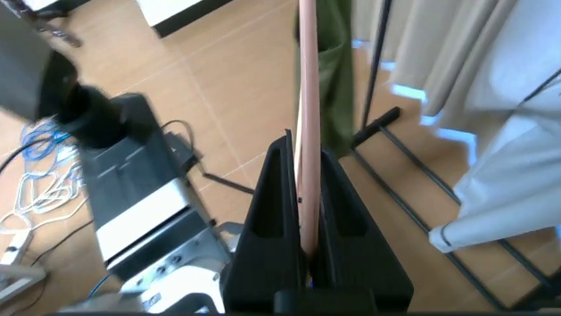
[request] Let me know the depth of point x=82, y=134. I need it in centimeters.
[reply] Roughly 41.6 centimeters.
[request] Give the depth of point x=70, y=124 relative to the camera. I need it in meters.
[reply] The depth is 0.400 meters.
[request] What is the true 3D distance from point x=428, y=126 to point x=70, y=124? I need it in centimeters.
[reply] I get 114.6 centimeters.
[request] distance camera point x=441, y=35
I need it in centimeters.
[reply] About 87.3 centimeters.
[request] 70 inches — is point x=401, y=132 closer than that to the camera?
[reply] Yep.
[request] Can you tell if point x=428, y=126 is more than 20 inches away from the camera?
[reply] Yep.
